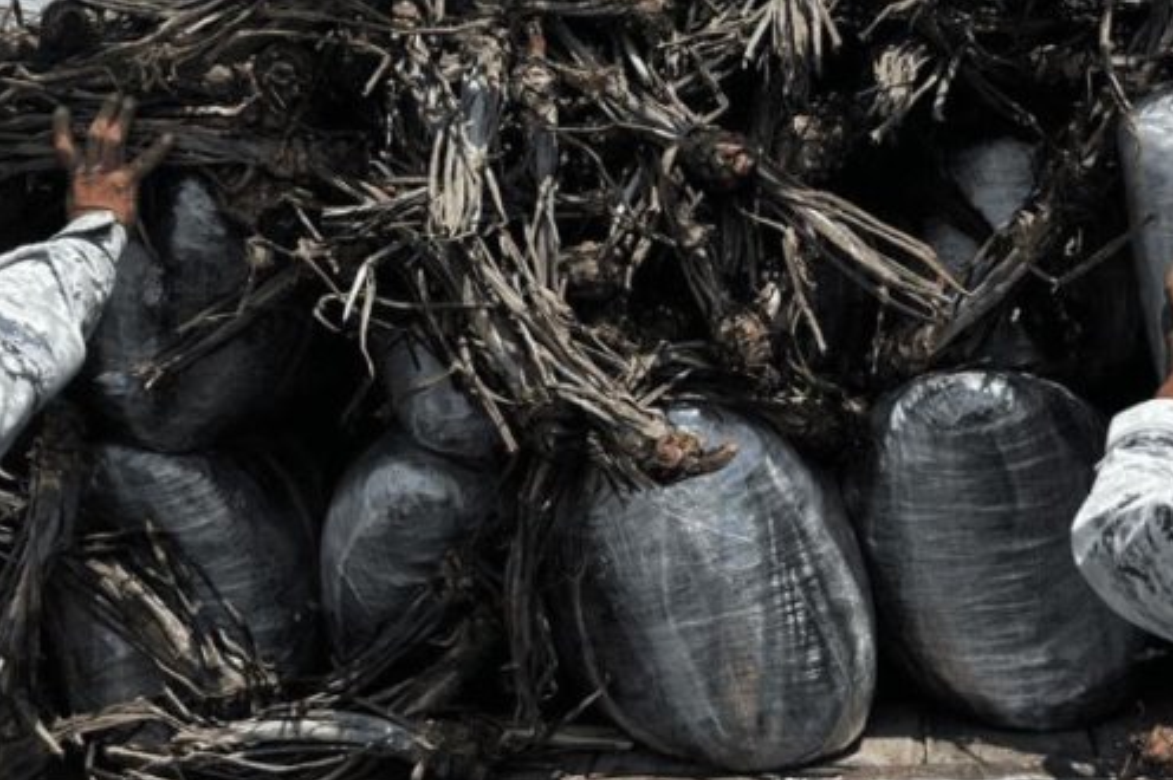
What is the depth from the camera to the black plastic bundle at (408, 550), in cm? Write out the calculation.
Edge pixels: (490, 476), (335, 657)
Actual span across the line of sight ≈ 38.8 cm
Apparent span = √((490 − 335)² + (657 − 476)²) = 238 px
Focal length ≈ 1590 px
Depth = focal length × actual span / apparent span = 1590 × 38.8 / 238 = 259.2 cm
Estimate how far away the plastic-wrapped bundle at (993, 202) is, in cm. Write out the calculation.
Edge pixels: (1027, 143), (929, 245)
Actual span across the line of sight ≈ 23.3 cm
Apparent span = √((1027 − 929)² + (245 − 143)²) = 141 px
Depth = focal length × actual span / apparent span = 1590 × 23.3 / 141 = 262.7 cm
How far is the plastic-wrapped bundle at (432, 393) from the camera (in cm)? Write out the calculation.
Edge pixels: (387, 343), (491, 461)
Actual span across the line of sight ≈ 24.9 cm
Apparent span = √((491 − 387)² + (461 − 343)²) = 157 px
Depth = focal length × actual span / apparent span = 1590 × 24.9 / 157 = 252.2 cm
